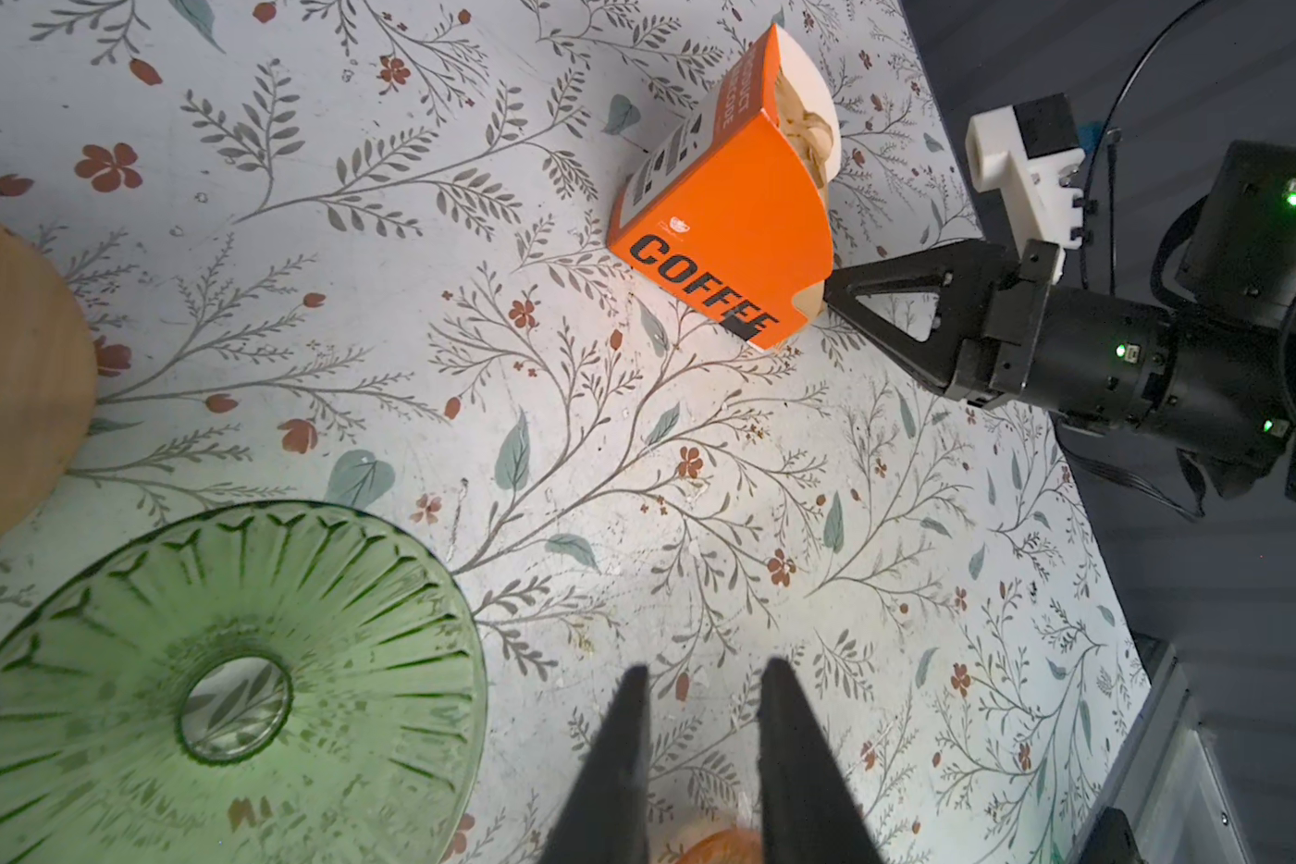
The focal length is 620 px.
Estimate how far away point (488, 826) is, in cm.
22.0
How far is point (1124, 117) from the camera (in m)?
0.564
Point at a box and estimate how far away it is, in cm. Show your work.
Position in the image: (730, 238)
Opposite edges: (675, 297), (838, 122)
Size in the image = sqrt((838 - 675)**2 + (297 - 122)**2) = 239 px
Physical size ~ 11.4 cm
Depth = focal length * physical size / size in the image = 620 * 11.4 / 239 = 29.6 cm
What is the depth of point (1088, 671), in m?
0.492
